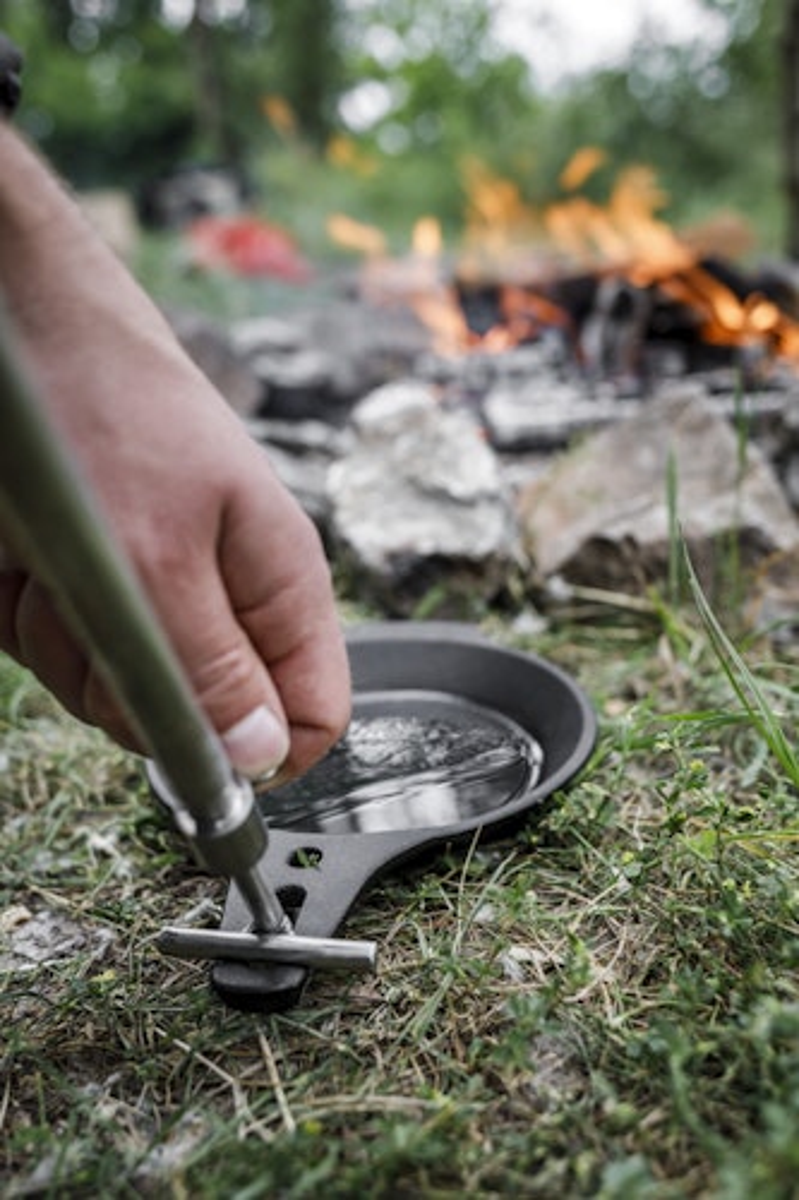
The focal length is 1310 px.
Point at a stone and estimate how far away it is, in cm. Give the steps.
Position in the image: (423, 505)
Opposite edges: (382, 387), (459, 615)
Span in the image = √((459 - 382)² + (615 - 387)²) = 241 px
Actual span ≈ 15.4 cm
Depth = focal length · actual span / span in the image = 1310 · 15.4 / 241 = 83.7 cm
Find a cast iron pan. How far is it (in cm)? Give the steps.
Position in the image: (411, 776)
Opposite edges: (214, 973), (531, 656)
Span in the image = √((531 - 214)² + (973 - 656)²) = 448 px
Actual span ≈ 21.0 cm
Depth = focal length · actual span / span in the image = 1310 · 21.0 / 448 = 61.4 cm
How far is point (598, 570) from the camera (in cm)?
78.9
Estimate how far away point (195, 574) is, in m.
0.42
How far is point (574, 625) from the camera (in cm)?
78.9
